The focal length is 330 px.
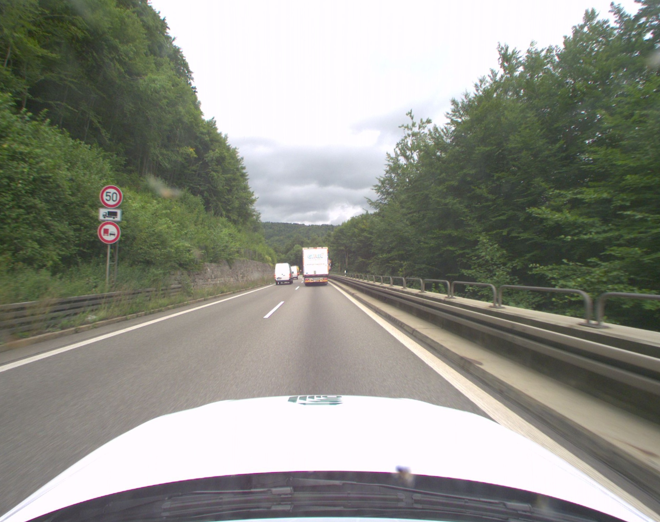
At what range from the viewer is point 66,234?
33.0 ft

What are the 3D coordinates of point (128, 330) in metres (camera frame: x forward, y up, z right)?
(8.52, -1.84, -5.44)

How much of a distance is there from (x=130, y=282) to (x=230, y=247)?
710 inches

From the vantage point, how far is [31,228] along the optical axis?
9191mm

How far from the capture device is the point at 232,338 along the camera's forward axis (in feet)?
24.4

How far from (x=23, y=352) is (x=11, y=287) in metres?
1.83

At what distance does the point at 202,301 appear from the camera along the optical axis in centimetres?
1717

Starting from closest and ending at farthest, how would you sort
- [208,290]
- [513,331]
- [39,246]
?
[513,331] → [39,246] → [208,290]

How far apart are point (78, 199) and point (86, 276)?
521 centimetres

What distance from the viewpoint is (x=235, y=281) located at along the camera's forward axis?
2993cm

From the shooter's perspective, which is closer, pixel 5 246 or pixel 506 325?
pixel 506 325

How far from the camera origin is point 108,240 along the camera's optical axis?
1071 cm

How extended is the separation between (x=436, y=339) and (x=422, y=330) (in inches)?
38.8

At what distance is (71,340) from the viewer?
7296 mm

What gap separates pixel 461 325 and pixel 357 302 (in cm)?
895

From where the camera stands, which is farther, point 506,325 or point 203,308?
point 203,308

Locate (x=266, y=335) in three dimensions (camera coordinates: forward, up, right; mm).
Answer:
(7806, -1767, -1537)

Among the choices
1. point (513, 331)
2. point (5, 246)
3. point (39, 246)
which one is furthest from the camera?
point (39, 246)

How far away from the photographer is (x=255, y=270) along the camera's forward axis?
42625 mm

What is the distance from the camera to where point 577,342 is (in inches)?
146

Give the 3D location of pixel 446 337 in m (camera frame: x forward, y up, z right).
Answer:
(6.77, -1.52, 2.32)

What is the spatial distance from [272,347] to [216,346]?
121cm

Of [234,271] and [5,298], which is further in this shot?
[234,271]
